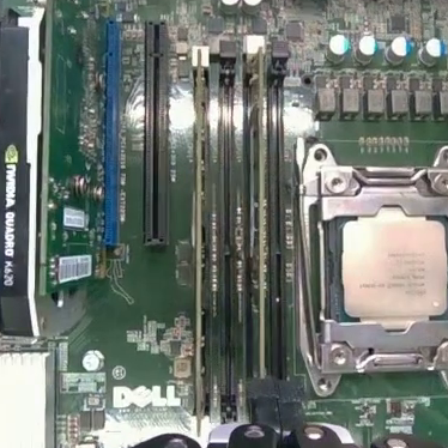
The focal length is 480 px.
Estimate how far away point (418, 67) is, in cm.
20.5
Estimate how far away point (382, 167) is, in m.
0.197
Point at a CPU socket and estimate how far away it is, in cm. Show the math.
Position in the image: (395, 266)
Opposite edges: (387, 168), (393, 370)
Size in pixels = √((393 − 387)² + (370 − 168)²) = 202 px
Real size ≈ 8.2 cm
Depth = focal length × real size ÷ size in pixels = 480 × 8.2 ÷ 202 = 19.5 cm
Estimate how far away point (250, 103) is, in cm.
19.7
